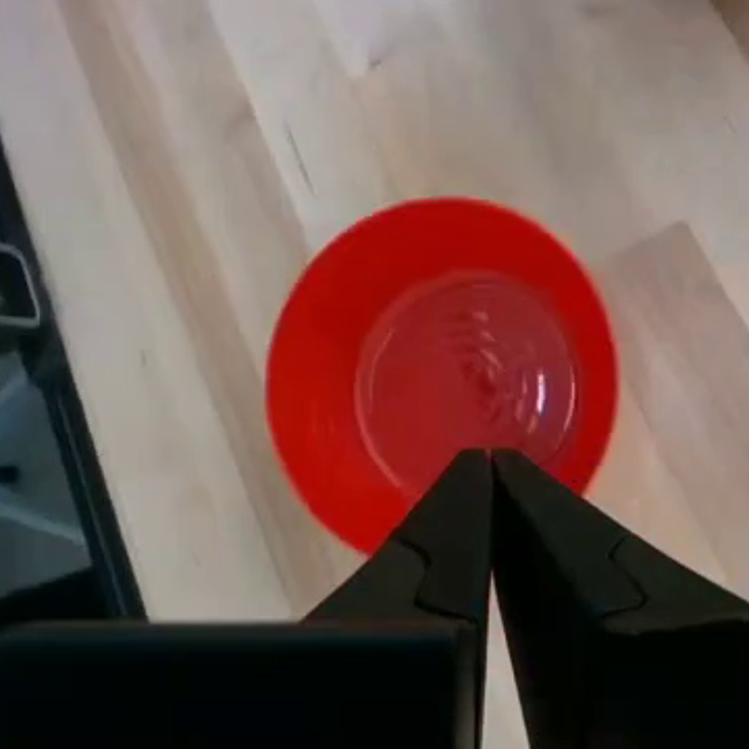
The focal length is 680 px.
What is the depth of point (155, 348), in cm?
31.4
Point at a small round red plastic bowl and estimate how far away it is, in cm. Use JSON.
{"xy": [442, 354], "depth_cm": 25.9}
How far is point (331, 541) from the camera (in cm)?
27.4
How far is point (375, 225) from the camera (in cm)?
22.7
